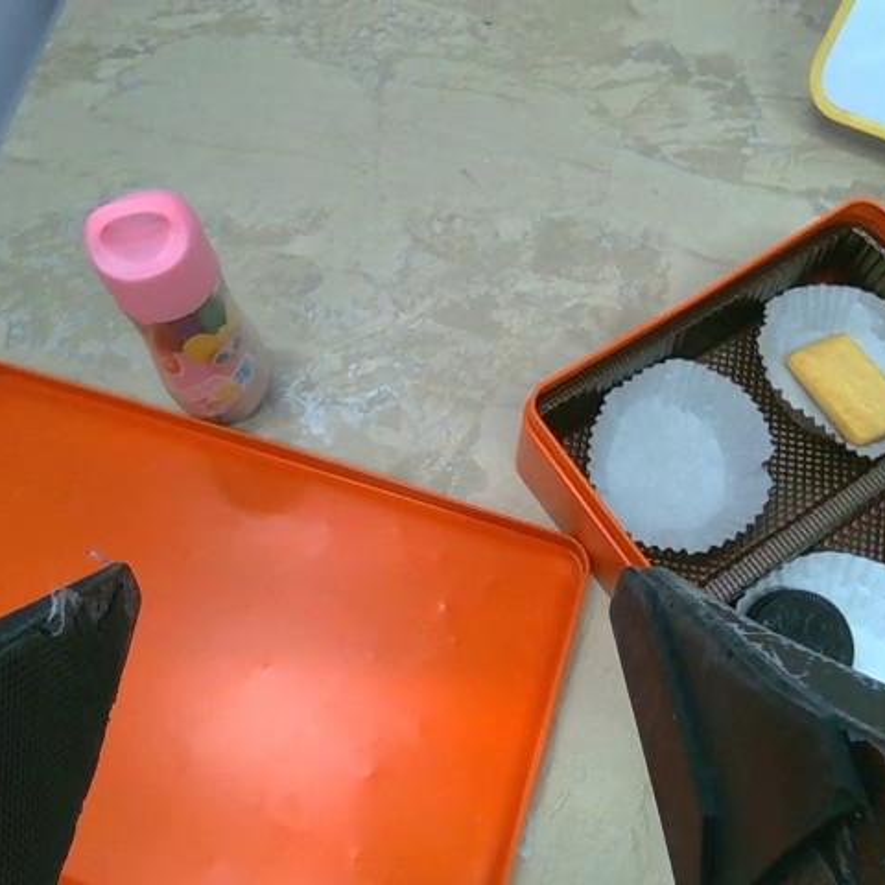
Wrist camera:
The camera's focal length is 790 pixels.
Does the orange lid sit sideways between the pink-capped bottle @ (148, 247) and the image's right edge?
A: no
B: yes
B: yes
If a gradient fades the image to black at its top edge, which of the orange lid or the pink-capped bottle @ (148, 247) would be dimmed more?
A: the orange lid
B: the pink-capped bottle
B: the pink-capped bottle
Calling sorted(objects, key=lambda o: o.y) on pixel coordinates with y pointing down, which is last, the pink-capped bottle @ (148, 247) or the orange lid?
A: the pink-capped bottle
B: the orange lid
B: the orange lid
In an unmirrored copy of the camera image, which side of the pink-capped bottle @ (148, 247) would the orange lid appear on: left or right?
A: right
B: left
A: right
